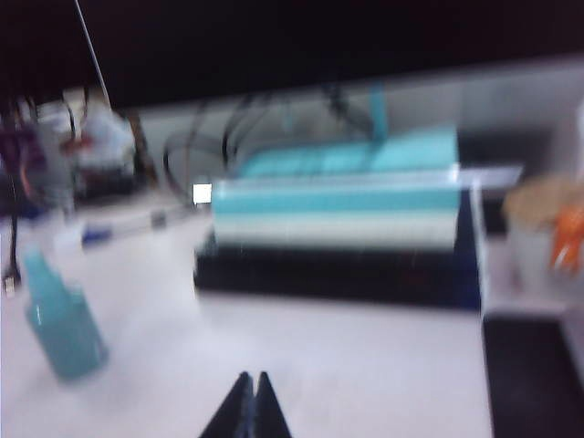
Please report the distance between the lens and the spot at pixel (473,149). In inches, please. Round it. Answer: 23 inches
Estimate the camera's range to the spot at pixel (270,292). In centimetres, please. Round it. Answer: 43 centimetres
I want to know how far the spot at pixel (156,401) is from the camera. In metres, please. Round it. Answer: 0.34 metres
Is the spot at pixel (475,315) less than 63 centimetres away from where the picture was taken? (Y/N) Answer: Y
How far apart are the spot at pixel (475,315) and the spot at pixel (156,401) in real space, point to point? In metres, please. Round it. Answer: 0.28 metres
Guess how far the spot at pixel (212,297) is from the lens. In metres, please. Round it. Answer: 0.46 metres
